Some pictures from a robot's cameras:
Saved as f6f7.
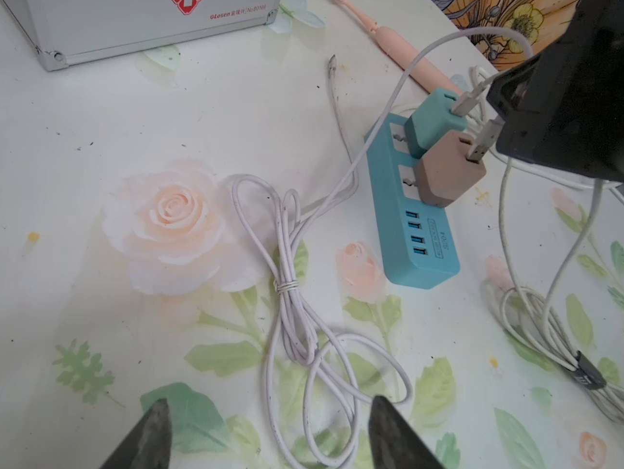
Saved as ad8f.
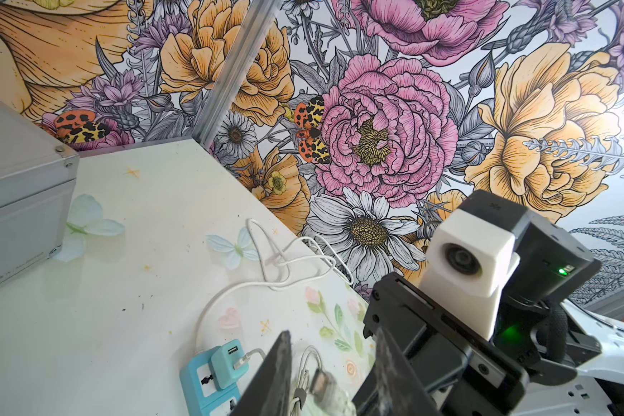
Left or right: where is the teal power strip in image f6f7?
right
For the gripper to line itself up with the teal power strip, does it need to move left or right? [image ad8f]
left
